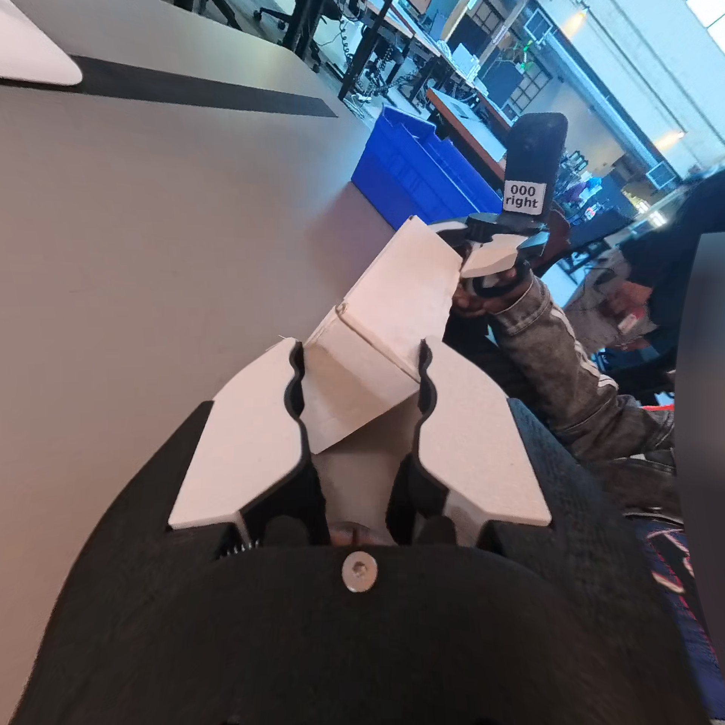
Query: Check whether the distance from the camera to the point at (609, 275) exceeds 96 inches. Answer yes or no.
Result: no
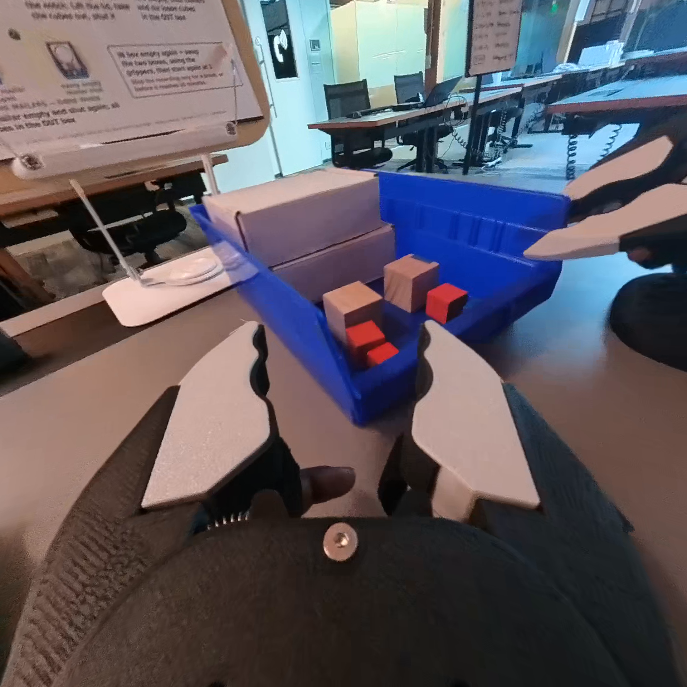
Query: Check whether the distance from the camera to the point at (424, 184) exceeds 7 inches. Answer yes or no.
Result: yes
